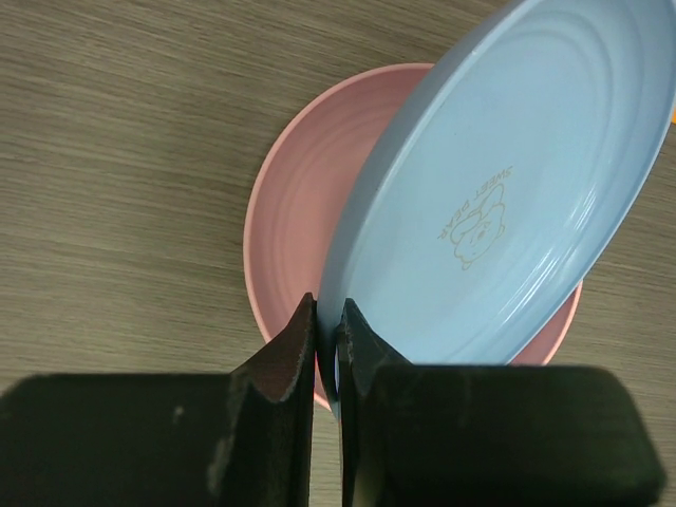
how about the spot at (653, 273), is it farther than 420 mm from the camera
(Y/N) N
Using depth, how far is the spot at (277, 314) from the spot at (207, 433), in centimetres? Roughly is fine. 20 cm
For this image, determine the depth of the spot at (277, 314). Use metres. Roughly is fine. 0.22 m
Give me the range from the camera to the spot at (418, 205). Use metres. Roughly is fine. 0.15 m
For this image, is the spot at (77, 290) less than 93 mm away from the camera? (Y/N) N
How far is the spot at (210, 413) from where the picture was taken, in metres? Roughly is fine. 0.03 m
